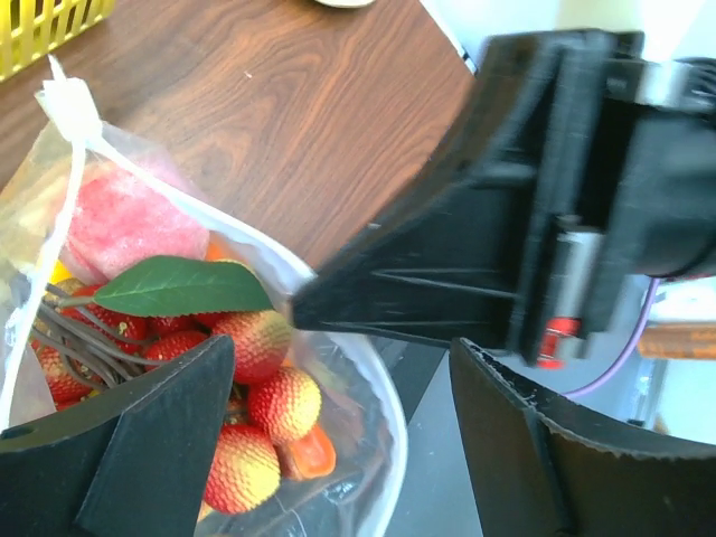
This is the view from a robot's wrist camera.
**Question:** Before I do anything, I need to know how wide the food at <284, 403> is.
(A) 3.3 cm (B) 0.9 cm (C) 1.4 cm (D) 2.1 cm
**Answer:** (A) 3.3 cm

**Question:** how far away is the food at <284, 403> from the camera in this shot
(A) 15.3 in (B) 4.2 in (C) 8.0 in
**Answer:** (C) 8.0 in

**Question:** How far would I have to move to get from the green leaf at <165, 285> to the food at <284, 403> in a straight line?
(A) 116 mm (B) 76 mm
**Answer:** (B) 76 mm

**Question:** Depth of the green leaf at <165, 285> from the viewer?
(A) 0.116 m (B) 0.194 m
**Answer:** (B) 0.194 m

